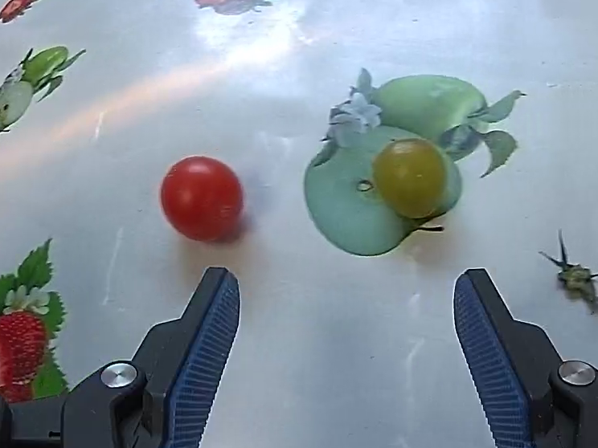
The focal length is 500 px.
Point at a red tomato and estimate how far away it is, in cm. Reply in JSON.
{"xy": [202, 197], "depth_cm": 16.9}
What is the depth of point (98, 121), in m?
0.245
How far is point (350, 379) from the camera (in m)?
0.145
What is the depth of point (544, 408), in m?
0.069
